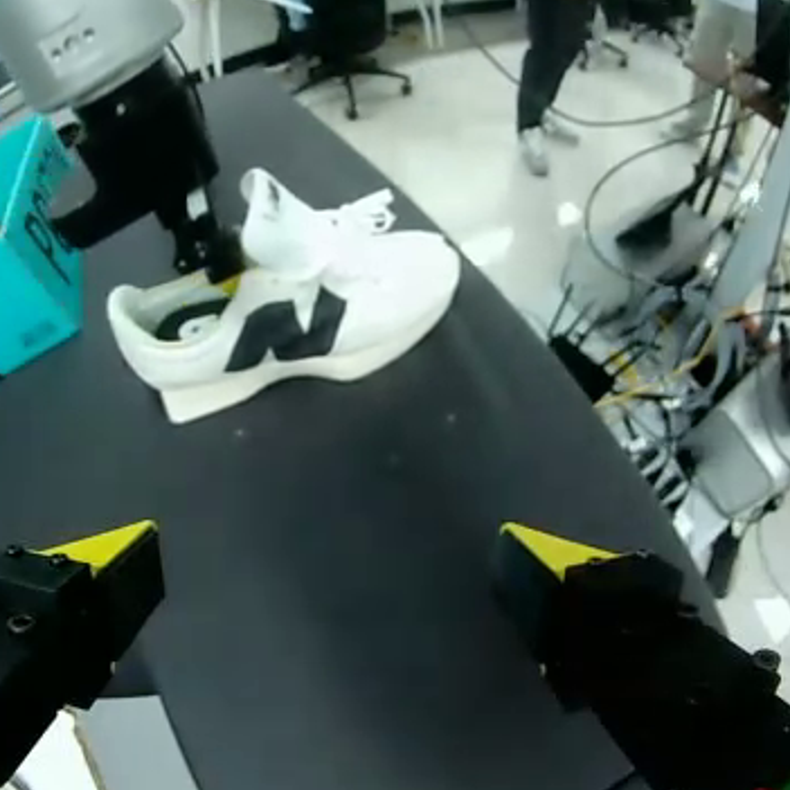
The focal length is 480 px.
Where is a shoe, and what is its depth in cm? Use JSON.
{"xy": [338, 298], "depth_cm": 36.4}
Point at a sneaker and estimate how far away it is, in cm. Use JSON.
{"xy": [559, 124], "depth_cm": 185.8}
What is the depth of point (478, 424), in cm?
35.3
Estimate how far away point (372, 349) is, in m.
0.386
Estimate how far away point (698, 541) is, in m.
0.751
